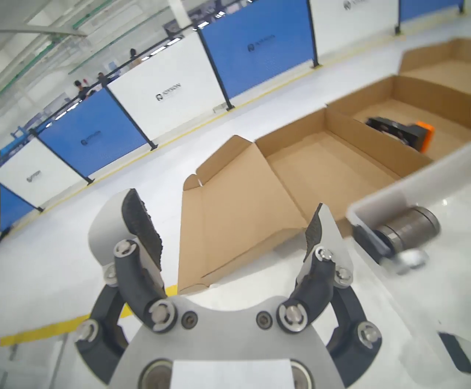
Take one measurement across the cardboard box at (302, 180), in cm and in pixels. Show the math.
Physical size ≈ 48.6 cm
Edge pixels: (181, 226), (400, 143)
Size in pixels = √((400 - 181)² + (226 - 143)²) = 234 px
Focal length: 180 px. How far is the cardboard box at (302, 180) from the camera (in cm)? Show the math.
Depth = focal length × physical size / size in pixels = 180 × 48.6 / 234 = 37.4 cm
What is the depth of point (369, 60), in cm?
206.1
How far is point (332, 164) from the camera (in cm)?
40.2
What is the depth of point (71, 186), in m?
3.210
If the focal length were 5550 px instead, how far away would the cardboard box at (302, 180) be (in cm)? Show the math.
Depth = focal length × physical size / size in pixels = 5550 × 48.6 / 234 = 1152.7 cm
